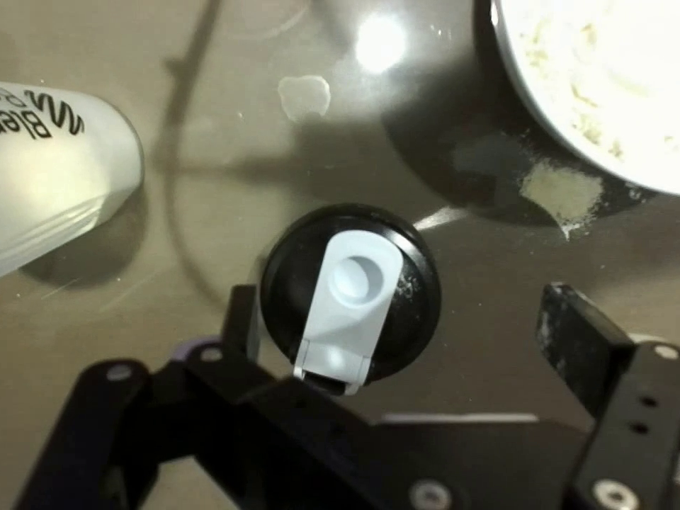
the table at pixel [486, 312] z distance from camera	11.2 in
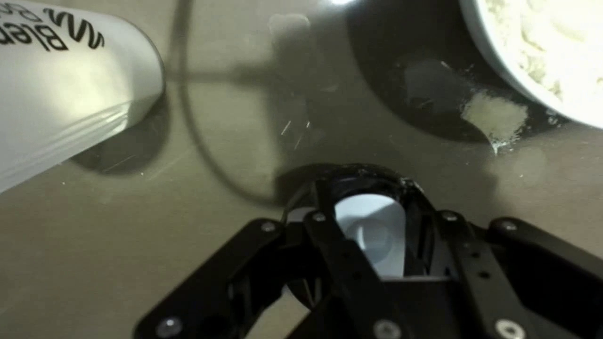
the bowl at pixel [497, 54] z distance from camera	5.5 in
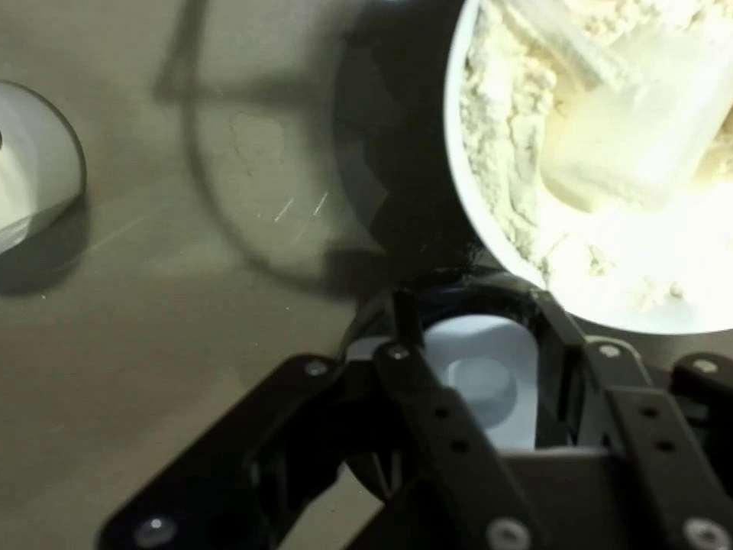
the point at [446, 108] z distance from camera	7.0 in
